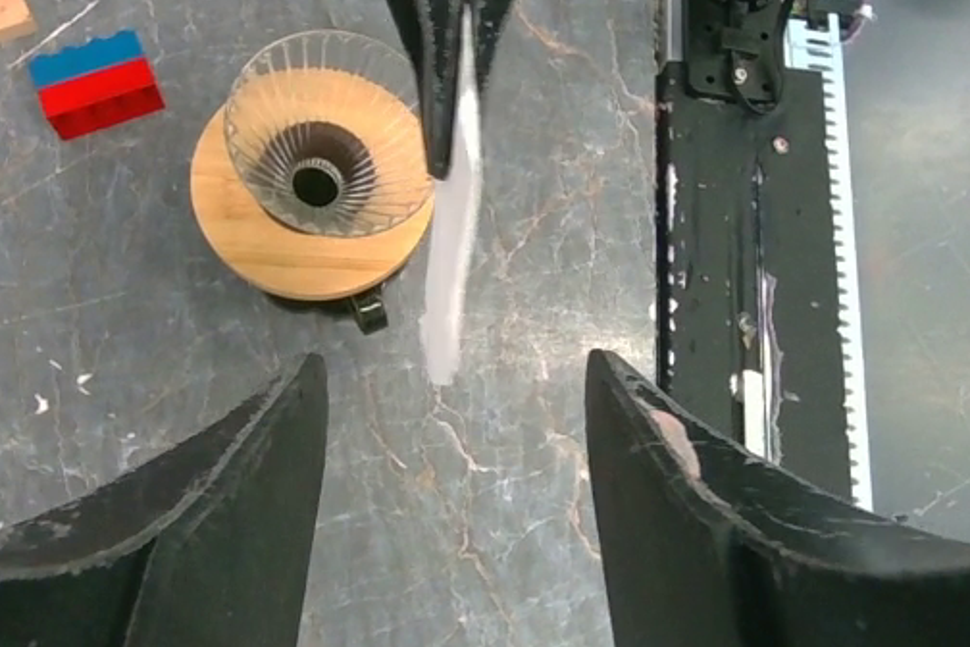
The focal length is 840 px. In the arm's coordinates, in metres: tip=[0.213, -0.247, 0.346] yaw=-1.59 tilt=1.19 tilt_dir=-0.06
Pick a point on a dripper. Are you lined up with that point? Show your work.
Dripper: at (310, 170)
Where the gripper would land if lowered vertically: (405, 483)
Gap right in the picture ~ -0.052 m
Gap up in the picture ~ 0.150 m
Picture right, in the arm's axes = (cos(yaw), sin(yaw)) = (cos(-1.59), sin(-1.59)) = (-0.019, -1.000)
Picture up, in the arm's axes = (-sin(yaw), cos(yaw)) = (1.000, -0.019)
Move = gap right * picture right + gap up * picture up = -0.052 * (-0.019, -1.000) + 0.150 * (1.000, -0.019) = (0.151, 0.049) m
Goal = tip + move = (0.213, -0.247) + (0.151, 0.049) = (0.364, -0.198) m
Length of the move = sqrt(0.151**2 + 0.049**2) = 0.159 m
Lined up (within 0.02 m)? 0.159 >= 0.02, so no
